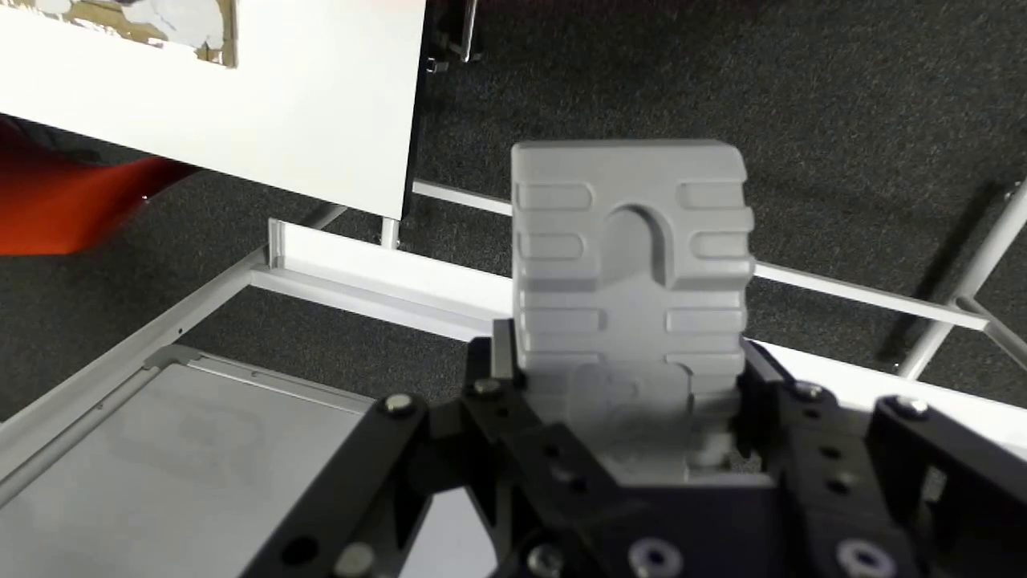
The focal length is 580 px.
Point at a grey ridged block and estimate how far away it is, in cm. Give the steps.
Position in the image: (632, 217)
Edge pixels: (514, 313), (745, 310)
Size in pixels = √((745 − 514)² + (313 − 310)²) = 231 px
Physical size ≈ 5.4 cm
Distance = focal length × physical size ÷ size in pixels = 580 × 5.4 ÷ 231 = 13.6 cm
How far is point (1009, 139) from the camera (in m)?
1.204
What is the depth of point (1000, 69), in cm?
115.1
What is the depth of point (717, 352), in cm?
13.8
